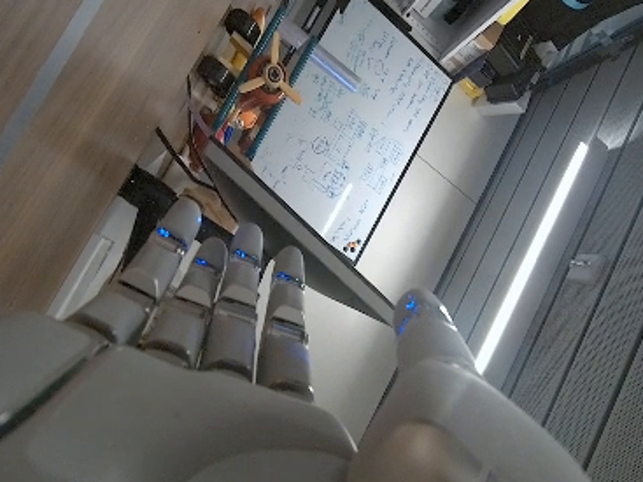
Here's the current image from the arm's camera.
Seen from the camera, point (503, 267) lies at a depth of 2.23 m.
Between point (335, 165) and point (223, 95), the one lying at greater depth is point (335, 165).
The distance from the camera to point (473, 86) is 2.71 m.
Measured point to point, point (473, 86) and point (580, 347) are 1.74 m apart.
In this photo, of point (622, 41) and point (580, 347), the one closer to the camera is point (580, 347).
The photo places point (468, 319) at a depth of 2.24 m.
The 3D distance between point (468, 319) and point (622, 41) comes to 1.65 m.
